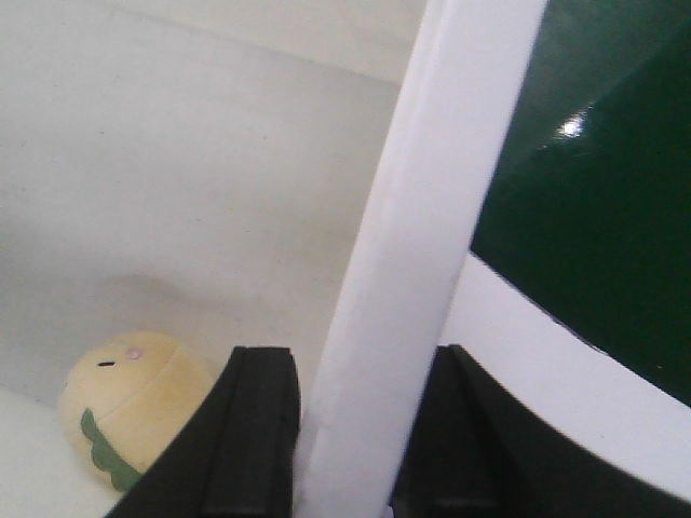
For pixel [522, 326] and pixel [358, 391], whose distance to the camera is larger?

pixel [522, 326]

For pixel [71, 318] and pixel [98, 392], whose distance to the camera is larger?

pixel [71, 318]

For pixel [257, 386] and pixel [658, 104], whose distance to the camera is larger?

pixel [658, 104]

Checking: how far is pixel [76, 239] from my camera right now? Give it in inches.

13.5 in

Quick check: how far is pixel [358, 391] from pixel [98, 392]? Give it in inches.

8.1 in

